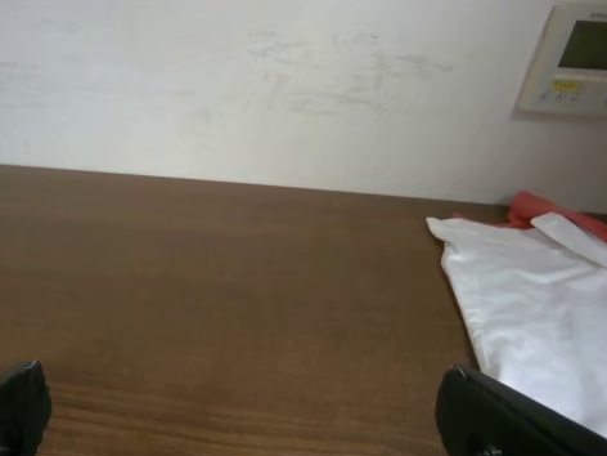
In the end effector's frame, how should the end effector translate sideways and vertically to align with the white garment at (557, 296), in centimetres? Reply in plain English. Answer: It's 30.7 centimeters to the right and 15.7 centimeters down in the gripper's frame.
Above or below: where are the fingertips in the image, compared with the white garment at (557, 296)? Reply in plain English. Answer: The fingertips appear below the white garment at (557, 296) in the image.
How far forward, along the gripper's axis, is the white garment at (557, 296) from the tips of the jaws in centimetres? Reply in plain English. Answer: Around 27.3 centimeters forward.
